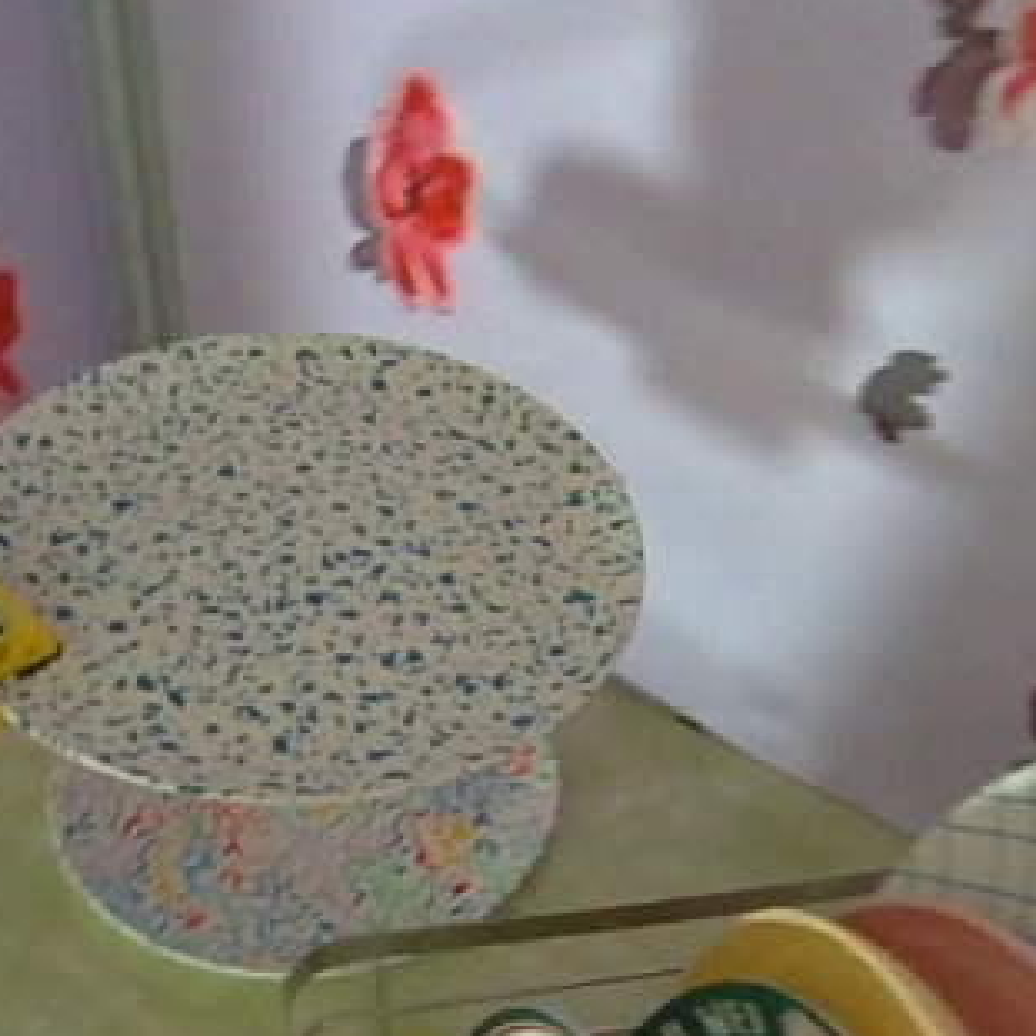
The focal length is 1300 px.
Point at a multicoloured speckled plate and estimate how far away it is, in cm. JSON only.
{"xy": [304, 837], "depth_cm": 62.2}
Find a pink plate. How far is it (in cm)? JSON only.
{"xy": [1021, 971], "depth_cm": 33.6}
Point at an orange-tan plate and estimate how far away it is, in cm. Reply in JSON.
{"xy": [837, 971], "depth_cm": 35.6}
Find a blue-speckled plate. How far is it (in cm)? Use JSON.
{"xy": [288, 561], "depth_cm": 46.8}
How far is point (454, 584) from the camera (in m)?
0.46
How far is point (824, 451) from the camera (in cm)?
57.1
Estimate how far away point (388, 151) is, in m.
0.65
